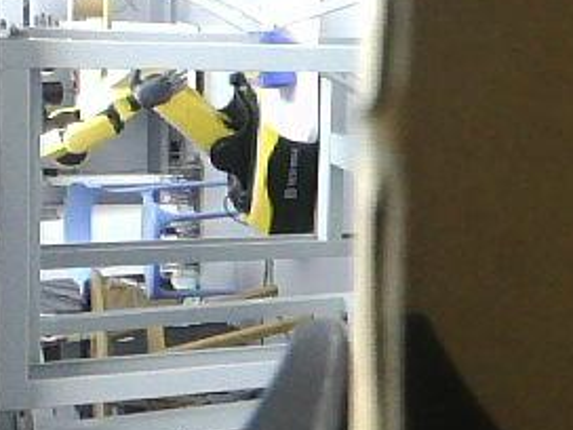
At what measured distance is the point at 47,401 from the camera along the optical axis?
1815 millimetres

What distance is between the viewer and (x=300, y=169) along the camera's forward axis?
327.0 cm

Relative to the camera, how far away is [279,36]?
2.13m

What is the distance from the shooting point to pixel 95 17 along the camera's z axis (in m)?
3.20

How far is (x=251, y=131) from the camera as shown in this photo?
3551mm

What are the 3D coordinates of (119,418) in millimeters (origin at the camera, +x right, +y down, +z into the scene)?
(-311, 378, 2026)

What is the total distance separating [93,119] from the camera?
3340 millimetres

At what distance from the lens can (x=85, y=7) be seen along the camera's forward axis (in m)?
3.19

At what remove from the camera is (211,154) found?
3.56 metres

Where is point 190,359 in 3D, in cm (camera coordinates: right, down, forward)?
(-16.8, 25.3, 189.2)

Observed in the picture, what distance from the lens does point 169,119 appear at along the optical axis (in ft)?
11.54
